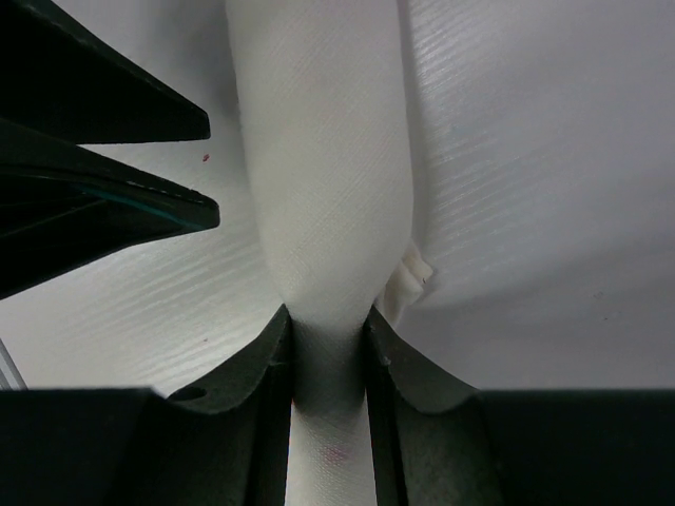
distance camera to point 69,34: 4.3 inches
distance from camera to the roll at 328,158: 4.3 inches
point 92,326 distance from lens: 8.7 inches
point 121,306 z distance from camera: 8.2 inches
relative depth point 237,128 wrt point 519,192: 1.2 inches
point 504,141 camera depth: 4.8 inches
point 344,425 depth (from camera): 4.9 inches
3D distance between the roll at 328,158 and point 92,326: 7.2 inches
